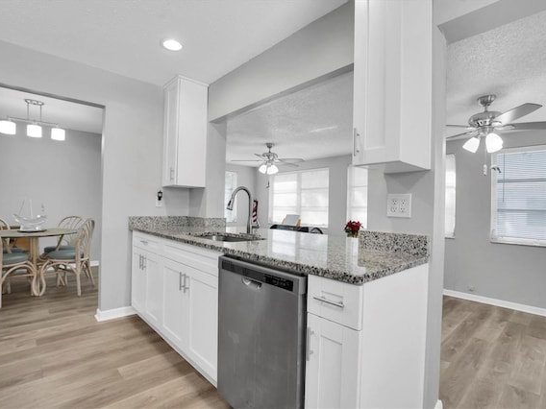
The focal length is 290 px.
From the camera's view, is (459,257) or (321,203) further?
(321,203)

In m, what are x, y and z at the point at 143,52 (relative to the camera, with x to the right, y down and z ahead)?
(-1.12, -1.32, 2.48)

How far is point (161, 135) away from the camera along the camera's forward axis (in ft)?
10.6

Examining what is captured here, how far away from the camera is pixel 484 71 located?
252cm

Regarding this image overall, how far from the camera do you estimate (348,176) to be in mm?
6853

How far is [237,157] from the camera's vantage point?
7.45 meters

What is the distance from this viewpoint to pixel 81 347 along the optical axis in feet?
7.56

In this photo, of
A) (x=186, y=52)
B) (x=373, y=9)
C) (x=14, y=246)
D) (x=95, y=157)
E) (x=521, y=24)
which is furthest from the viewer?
(x=95, y=157)

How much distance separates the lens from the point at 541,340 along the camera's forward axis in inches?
113

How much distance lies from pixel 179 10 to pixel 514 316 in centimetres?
480

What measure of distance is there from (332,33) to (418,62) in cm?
74

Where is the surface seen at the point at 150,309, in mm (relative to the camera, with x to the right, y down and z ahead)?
(-1081, 927, 2533)

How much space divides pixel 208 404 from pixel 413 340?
1204 mm

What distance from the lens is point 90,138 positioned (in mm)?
5288

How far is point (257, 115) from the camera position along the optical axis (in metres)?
4.06

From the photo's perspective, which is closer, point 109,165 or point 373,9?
point 373,9

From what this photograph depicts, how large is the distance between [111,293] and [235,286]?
2.05m

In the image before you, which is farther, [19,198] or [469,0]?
[19,198]

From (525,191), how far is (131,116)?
16.8ft

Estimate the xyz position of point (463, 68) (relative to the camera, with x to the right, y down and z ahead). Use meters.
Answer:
(1.63, -1.17, 2.48)

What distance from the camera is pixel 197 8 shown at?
1.91 meters

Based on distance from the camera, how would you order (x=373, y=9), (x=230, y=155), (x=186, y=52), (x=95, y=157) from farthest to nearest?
(x=230, y=155) > (x=95, y=157) > (x=186, y=52) > (x=373, y=9)

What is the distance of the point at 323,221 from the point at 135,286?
5353mm
